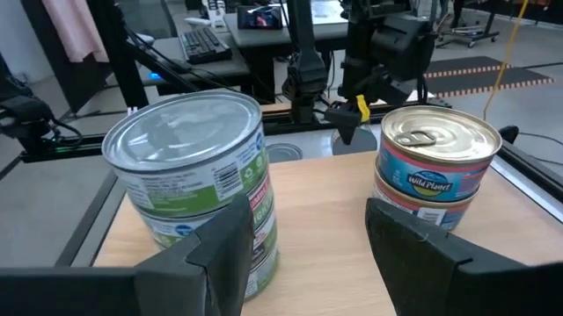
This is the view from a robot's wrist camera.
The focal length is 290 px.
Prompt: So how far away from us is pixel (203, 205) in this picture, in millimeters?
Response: 139 millimeters

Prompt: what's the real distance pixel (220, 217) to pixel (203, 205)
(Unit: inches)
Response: 2.3 inches

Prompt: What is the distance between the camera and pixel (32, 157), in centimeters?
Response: 62.3 centimeters

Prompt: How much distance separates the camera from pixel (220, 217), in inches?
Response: 3.4 inches

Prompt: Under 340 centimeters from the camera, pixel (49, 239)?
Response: yes

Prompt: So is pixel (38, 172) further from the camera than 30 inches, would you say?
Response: yes

